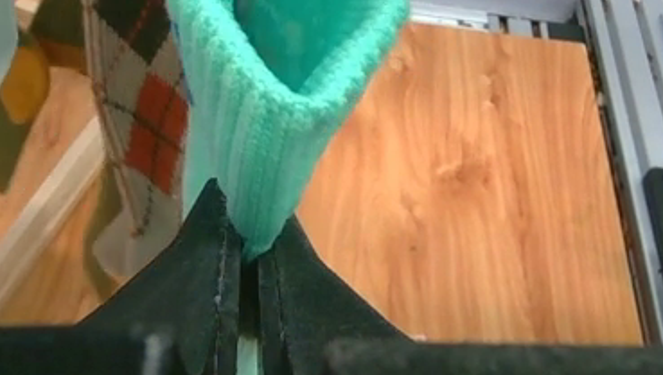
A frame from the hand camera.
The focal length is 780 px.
the depth at the spot at pixel (309, 253)? In cm, please. Tell me briefly.
Roughly 11 cm from the viewpoint.
Identify whichever of the spot at pixel (26, 363) and the spot at pixel (211, 352) lies farther from the camera. Tell me briefly.
The spot at pixel (211, 352) is more distant.
How far off is the spot at pixel (336, 162) from whoever took this picture? In cm, please. Tell me briefly.
Roughly 58 cm from the viewpoint.
I'm trying to figure out if the spot at pixel (189, 250) or the spot at pixel (466, 155) is closer to the camera. Which? Tell me briefly.
That's the spot at pixel (189, 250).
What's the straight distance from the spot at pixel (635, 164) over to the spot at pixel (189, 250)? In cm, please. Tell me briefly.
I get 57 cm.
How far back from the lens is the spot at pixel (635, 164)? In cm, please. Tell me briefly.
62 cm or so.
